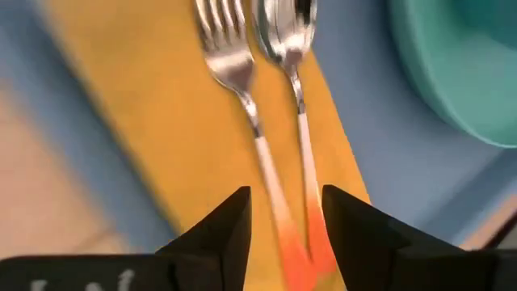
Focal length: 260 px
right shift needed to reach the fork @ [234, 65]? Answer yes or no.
No.

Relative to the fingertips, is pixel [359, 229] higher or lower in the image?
In the image, pixel [359, 229] appears lower than the fingertips.

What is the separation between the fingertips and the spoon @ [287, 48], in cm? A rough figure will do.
The fingertips are 8 cm from the spoon @ [287, 48].

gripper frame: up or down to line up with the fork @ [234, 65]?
In the tool frame, pointing straight at the fork @ [234, 65] requires the gripper to move up.

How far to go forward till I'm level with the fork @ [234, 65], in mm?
50 mm.

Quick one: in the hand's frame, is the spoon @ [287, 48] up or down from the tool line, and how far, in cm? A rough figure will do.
In the gripper's frame, the vertical correction needed to align with the spoon @ [287, 48] is 6 cm up.

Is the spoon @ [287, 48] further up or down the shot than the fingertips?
In the shot, the spoon @ [287, 48] appears further up.

